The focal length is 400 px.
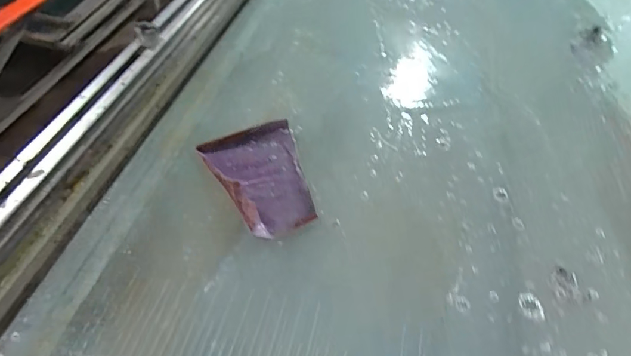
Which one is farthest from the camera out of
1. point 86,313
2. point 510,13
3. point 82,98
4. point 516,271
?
point 510,13

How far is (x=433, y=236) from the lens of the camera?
1.764 ft

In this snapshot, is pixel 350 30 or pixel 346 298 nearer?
pixel 346 298

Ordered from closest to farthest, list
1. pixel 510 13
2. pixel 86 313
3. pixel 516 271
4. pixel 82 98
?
pixel 86 313 < pixel 516 271 < pixel 82 98 < pixel 510 13

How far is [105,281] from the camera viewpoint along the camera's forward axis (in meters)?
0.48

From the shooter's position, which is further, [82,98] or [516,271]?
[82,98]

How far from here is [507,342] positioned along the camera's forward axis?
456 mm

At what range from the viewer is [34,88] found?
6.374ft

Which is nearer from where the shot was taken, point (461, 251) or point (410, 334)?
point (410, 334)

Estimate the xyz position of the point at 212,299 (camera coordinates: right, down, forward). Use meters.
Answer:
(-0.121, 0.142, 0.474)

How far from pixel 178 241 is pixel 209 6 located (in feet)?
1.86

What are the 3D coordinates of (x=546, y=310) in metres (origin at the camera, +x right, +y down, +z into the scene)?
(0.277, 0.159, 0.485)

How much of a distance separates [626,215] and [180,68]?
0.78 m

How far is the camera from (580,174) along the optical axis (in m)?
0.63

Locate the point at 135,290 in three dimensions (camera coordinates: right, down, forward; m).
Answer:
(-0.212, 0.132, 0.474)

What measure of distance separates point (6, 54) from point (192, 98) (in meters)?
1.85

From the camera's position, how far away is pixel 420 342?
17.95 inches

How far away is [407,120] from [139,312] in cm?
49.6

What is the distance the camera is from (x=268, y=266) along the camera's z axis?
0.51m

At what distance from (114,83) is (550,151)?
738 millimetres

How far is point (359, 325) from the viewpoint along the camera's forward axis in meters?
0.47

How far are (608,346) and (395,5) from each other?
76.9 centimetres

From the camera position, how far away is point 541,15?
0.90 metres
